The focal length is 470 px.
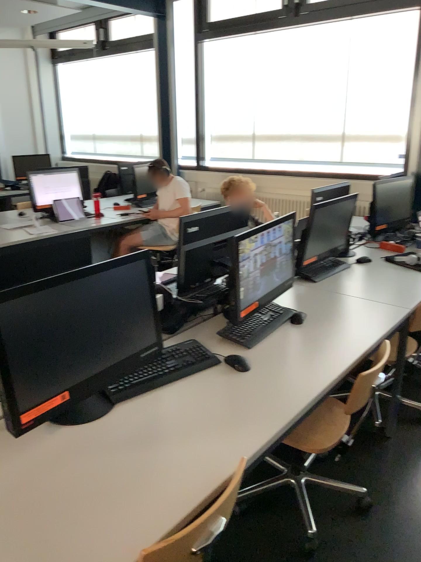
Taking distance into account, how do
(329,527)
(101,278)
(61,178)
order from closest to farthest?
1. (101,278)
2. (329,527)
3. (61,178)

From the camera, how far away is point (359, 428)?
2543 millimetres

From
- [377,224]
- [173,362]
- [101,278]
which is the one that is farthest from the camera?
[377,224]

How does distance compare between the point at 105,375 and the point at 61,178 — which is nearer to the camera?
the point at 105,375

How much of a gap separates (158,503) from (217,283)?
3.38ft

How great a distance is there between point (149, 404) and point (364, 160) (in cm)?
400

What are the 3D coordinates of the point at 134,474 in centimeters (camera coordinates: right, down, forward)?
(-20, 52, 121)

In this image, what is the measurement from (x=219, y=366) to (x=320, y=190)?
61.1 inches

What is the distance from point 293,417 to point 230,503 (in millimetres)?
462

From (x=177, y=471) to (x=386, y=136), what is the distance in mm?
4229

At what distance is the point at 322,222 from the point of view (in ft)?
8.91

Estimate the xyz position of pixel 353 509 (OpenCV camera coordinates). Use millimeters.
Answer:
(622, 1015, 2025)

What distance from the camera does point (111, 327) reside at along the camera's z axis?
150 cm

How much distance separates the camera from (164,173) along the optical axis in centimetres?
468

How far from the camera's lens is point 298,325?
213 centimetres

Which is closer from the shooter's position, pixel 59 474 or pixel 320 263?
pixel 59 474

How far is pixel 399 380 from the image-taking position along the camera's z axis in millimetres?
2617

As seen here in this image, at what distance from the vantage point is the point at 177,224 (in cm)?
228

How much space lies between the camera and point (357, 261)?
10.2 feet

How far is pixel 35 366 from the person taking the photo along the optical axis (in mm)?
1288

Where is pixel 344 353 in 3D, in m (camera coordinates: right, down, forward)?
(0.54, 0.31, 1.87)

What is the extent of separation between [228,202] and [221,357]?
1.10 metres

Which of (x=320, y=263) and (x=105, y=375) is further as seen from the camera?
(x=320, y=263)
